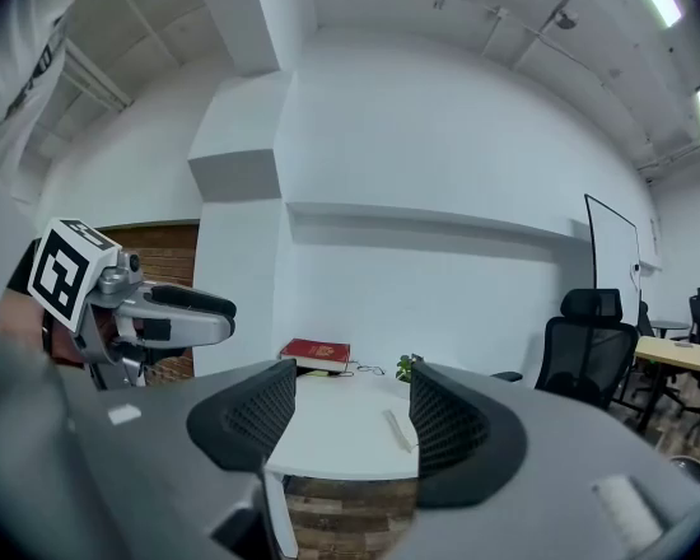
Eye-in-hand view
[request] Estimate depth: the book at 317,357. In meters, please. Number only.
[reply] 0.731
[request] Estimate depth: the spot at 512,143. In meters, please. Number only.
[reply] 0.734
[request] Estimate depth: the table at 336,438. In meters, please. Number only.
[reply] 0.399
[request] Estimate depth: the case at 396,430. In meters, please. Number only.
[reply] 0.420
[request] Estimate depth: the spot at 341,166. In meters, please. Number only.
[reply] 0.733
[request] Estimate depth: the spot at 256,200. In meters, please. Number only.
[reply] 0.714
